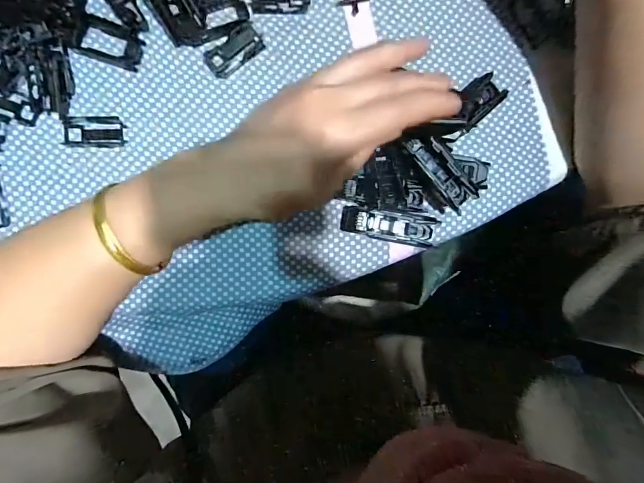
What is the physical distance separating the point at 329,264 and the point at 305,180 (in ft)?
0.304

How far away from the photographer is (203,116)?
0.267m

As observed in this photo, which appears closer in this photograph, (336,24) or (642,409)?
(642,409)

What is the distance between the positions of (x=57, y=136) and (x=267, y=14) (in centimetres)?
16.5

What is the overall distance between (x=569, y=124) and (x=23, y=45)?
0.373 m

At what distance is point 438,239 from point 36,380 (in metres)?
0.267

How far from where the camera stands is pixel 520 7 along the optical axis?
11.10 inches

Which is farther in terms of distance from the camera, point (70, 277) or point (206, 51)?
point (206, 51)

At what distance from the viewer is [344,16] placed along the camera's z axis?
0.895ft

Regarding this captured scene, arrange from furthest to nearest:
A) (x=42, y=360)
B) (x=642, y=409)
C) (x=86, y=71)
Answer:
1. (x=86, y=71)
2. (x=42, y=360)
3. (x=642, y=409)

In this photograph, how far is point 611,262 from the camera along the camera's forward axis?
24.5cm

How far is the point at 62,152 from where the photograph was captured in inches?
10.27

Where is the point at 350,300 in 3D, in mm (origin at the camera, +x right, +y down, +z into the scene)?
(36, 75, 487)

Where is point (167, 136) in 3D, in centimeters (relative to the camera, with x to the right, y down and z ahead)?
(-10.6, -7.3, 26.6)

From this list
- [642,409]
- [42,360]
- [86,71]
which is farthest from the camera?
[86,71]

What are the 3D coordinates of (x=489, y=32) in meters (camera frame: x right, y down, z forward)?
(0.123, -0.153, 0.282)

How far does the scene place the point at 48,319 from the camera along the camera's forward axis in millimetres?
214

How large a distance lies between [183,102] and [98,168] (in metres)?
0.073

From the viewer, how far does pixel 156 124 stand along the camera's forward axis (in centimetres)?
26.5

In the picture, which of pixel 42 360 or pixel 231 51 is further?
pixel 231 51

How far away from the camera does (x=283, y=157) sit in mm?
193

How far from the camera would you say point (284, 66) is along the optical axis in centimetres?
27.1

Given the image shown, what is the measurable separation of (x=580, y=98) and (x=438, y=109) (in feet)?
0.431
